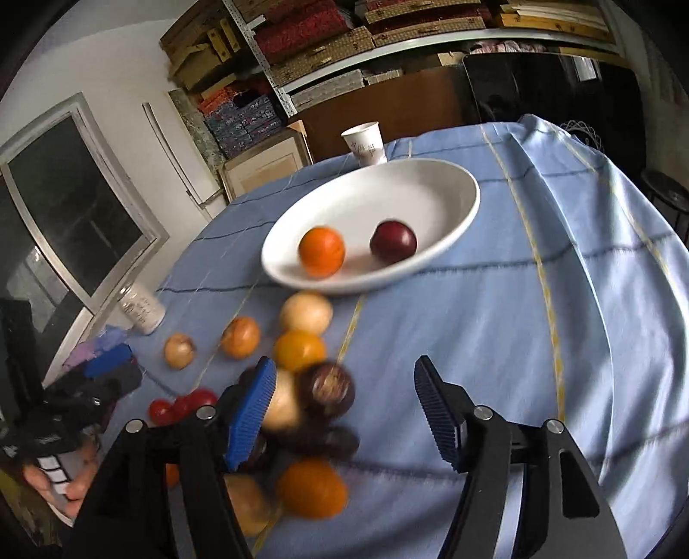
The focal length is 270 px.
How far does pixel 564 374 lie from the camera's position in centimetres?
11.7

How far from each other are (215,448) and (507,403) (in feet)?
0.496

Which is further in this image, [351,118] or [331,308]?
[351,118]

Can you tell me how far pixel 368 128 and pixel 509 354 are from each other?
433 mm

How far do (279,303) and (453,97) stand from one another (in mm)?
1222

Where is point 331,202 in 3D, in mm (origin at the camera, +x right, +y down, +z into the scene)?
(-22, -135, 376)

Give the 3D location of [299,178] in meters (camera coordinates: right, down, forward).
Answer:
(-0.117, -0.285, 0.606)

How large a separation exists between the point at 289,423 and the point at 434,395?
0.352 feet

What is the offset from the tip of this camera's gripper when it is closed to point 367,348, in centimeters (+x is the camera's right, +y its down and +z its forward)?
(1.5, 0.6, 7.1)

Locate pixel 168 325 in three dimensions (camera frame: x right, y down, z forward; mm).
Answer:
(-298, 53, 369)

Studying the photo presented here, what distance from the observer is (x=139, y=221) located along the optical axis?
1132 mm

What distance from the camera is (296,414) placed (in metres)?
0.157

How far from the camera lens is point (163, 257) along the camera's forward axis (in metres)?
1.226

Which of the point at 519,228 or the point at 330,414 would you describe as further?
the point at 519,228

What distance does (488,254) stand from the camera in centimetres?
21.3

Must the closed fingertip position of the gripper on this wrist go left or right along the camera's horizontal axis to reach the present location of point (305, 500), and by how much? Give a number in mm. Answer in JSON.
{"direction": "left", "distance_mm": 23}

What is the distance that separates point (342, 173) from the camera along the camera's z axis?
519 mm

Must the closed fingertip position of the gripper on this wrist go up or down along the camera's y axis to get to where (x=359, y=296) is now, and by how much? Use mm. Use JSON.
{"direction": "up", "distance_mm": 34}

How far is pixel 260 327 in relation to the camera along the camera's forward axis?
0.872ft

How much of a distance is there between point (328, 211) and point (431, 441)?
12.77 inches

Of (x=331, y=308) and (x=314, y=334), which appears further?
(x=331, y=308)

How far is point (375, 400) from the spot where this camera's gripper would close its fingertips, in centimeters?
5.5

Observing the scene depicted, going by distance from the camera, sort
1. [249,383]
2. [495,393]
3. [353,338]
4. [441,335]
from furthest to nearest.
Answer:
[353,338], [441,335], [495,393], [249,383]

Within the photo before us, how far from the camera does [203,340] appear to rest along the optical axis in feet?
0.968

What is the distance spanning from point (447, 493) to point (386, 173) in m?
0.385

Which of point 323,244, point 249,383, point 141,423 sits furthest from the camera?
point 323,244

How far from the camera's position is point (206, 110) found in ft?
4.165
